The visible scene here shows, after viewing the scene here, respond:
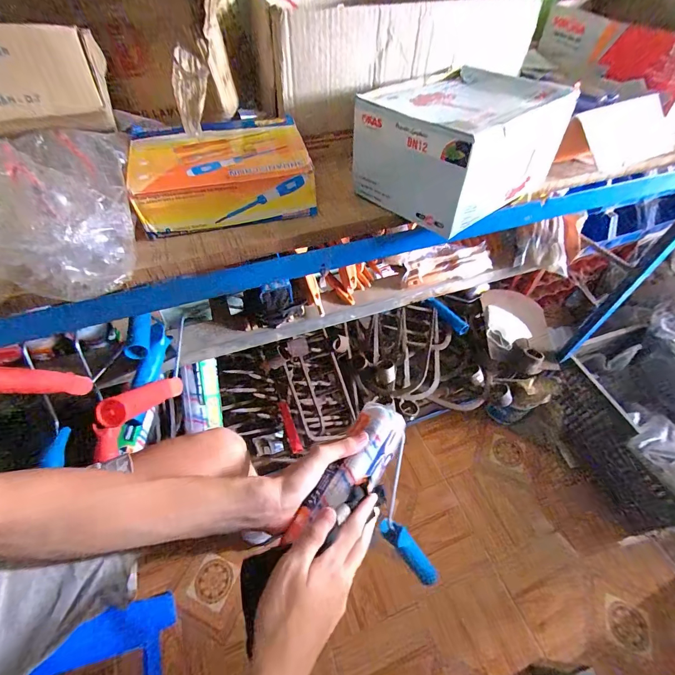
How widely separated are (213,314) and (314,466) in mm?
338

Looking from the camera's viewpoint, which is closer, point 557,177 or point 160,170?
point 160,170

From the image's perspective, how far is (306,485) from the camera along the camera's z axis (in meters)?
0.386

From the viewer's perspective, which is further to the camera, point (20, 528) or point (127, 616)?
point (127, 616)

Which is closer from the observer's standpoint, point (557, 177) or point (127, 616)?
point (557, 177)

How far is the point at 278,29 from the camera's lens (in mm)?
384

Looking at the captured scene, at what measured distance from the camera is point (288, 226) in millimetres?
398

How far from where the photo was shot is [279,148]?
15.18 inches

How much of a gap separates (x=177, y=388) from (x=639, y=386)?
3.785 ft

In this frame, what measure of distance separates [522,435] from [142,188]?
3.538 ft

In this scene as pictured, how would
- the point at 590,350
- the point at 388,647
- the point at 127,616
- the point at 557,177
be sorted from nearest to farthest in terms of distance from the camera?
1. the point at 557,177
2. the point at 127,616
3. the point at 388,647
4. the point at 590,350

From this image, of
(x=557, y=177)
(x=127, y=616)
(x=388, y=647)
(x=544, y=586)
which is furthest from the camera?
(x=544, y=586)

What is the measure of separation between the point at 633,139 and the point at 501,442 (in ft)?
2.504

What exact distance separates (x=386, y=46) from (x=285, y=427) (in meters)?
0.692

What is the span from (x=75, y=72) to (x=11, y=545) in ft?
1.331

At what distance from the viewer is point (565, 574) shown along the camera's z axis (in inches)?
33.36

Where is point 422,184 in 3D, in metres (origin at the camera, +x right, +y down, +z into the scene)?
(0.087, -0.156, 0.365)

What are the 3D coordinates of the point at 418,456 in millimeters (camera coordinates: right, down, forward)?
(217, 316, 951)

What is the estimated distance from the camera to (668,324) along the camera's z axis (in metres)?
0.984

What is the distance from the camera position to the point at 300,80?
42.1 cm

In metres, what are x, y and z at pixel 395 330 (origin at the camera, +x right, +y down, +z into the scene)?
(0.157, -0.019, 0.967)

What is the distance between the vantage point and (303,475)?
38.6 centimetres

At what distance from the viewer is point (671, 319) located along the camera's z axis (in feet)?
3.258
